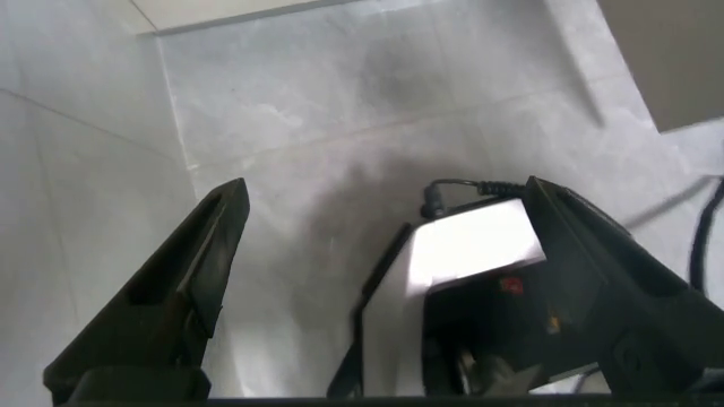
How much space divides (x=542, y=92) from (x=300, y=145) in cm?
54.4

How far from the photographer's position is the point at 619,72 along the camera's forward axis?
84.6 centimetres

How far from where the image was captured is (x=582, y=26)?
2.725 feet

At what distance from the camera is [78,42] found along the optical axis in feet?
1.457

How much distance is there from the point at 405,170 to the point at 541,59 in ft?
1.305

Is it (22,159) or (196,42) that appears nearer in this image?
(22,159)

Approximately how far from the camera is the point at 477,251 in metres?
0.537

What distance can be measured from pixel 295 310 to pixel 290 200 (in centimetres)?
22.2

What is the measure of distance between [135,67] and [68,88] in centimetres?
21.4

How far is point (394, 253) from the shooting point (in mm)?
558

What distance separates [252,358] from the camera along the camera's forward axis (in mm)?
739

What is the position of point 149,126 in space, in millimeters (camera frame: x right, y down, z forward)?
(-342, -133, 597)

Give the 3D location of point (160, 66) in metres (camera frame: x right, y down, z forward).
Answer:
(-0.382, -0.270, 0.699)

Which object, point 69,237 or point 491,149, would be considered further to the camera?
point 491,149

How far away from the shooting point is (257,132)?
2.437ft

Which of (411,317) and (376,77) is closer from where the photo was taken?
(411,317)

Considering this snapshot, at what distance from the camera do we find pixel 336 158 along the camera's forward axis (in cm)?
76.1
